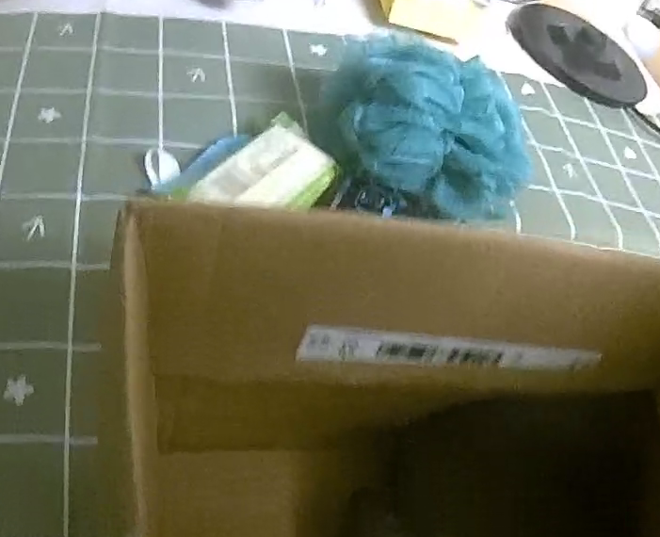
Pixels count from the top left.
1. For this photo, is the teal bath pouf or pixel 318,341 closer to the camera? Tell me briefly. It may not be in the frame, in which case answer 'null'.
Going with pixel 318,341.
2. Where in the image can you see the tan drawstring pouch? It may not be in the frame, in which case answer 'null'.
null
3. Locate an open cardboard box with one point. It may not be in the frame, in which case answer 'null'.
437,279
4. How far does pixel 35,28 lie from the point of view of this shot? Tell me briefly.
Depth: 18 inches.
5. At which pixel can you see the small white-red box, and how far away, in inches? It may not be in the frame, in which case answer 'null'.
null
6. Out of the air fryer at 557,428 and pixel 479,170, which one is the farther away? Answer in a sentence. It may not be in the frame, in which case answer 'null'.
null
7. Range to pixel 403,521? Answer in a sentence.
It's about 12 inches away.
